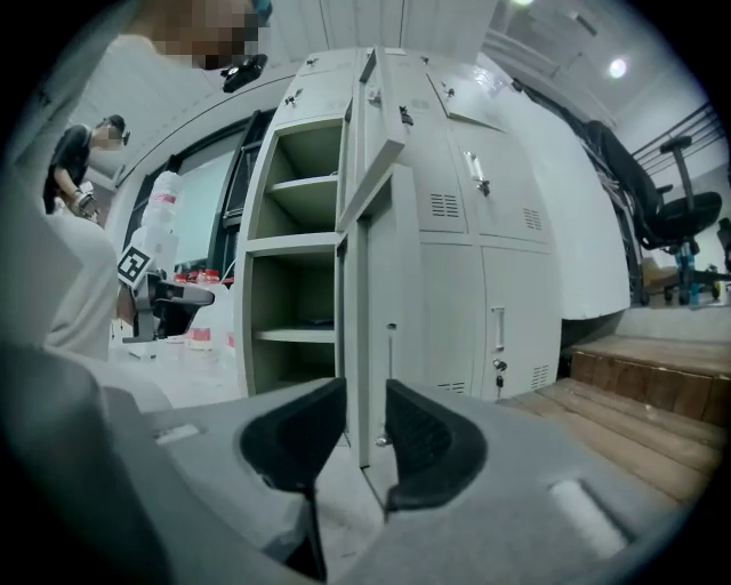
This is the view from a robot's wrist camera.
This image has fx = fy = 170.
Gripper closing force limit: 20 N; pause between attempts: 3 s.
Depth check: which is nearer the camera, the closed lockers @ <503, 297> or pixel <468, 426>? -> Looks like pixel <468, 426>.
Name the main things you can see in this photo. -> Metal lockers, people, plastic bottles, black chair, gripper
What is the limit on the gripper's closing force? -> 20 N
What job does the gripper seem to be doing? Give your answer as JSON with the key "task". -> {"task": "opening or closing a cabinet door"}
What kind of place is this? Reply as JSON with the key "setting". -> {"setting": "indoor room with a wooden step"}
